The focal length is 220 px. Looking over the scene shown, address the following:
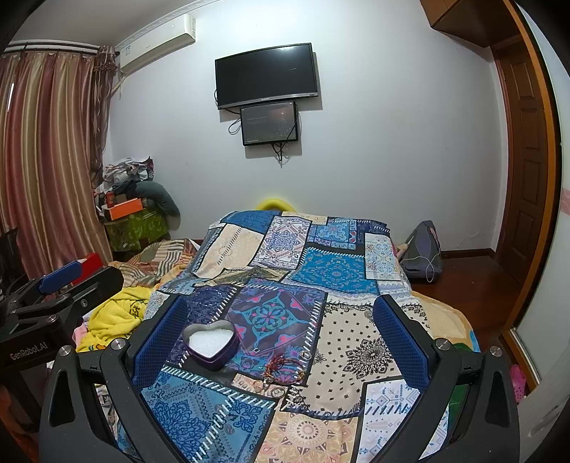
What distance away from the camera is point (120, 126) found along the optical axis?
1.602 m

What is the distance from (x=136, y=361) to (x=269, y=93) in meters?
1.613

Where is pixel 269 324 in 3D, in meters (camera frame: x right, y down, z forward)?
(-0.029, 0.181, 0.407)

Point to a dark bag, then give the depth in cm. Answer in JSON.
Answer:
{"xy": [422, 252], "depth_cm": 133.9}

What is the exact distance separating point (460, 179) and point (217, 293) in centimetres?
188.5

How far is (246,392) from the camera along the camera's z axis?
0.270 meters

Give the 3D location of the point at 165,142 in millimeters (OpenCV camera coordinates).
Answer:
(-1036, -782, 1617)

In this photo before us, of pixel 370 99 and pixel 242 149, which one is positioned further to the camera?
pixel 242 149

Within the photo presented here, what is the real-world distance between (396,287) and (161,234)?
6.084ft

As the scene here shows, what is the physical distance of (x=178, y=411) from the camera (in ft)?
0.705

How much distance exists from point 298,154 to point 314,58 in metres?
0.771

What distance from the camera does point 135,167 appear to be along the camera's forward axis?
1466mm

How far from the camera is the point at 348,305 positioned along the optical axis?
1.460 ft

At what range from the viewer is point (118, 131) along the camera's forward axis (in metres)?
1.622

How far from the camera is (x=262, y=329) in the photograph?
398 millimetres

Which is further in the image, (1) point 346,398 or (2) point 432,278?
(2) point 432,278

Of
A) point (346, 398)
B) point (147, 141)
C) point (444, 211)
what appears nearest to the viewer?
point (346, 398)

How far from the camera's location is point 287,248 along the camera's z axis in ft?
2.732
